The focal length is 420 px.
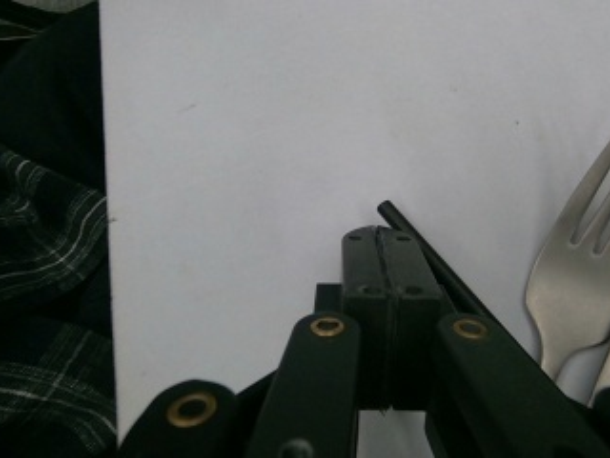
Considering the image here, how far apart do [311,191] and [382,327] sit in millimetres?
63

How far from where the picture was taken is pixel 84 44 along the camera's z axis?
0.784 feet

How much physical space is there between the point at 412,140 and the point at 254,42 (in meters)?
0.07

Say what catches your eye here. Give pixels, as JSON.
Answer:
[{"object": "black chopstick", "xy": [426, 250]}]

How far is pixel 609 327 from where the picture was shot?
98mm

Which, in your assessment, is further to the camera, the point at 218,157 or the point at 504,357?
the point at 218,157

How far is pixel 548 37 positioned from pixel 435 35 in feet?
0.12

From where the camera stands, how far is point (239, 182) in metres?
0.13

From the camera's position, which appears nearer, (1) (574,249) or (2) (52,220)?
(1) (574,249)

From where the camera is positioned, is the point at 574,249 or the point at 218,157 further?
the point at 218,157

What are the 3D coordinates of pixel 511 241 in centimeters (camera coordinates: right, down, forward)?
(5.7, 0.3, 11.1)

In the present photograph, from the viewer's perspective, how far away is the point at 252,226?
126mm

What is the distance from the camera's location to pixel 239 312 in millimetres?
117

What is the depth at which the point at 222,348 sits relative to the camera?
0.373 feet

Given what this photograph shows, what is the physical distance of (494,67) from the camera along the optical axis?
0.435 feet

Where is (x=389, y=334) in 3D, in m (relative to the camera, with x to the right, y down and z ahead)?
(0.015, 0.019, 0.072)

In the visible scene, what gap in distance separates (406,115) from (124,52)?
111mm

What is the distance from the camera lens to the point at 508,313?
0.10 m
